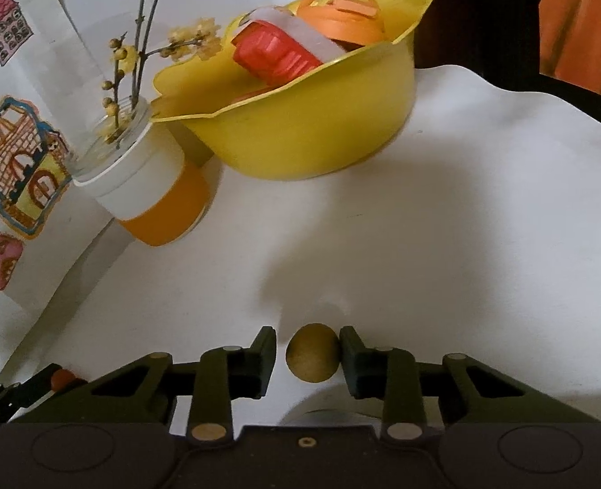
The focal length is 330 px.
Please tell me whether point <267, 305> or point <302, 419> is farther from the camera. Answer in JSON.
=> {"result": "point <267, 305>"}
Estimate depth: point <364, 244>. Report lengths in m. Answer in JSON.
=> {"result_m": 0.20}
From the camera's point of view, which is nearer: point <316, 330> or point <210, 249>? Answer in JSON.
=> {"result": "point <316, 330>"}
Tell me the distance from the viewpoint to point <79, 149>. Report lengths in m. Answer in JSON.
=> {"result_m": 0.22}
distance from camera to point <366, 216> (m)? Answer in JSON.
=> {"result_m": 0.21}
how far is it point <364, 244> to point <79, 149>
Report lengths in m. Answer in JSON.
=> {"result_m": 0.23}
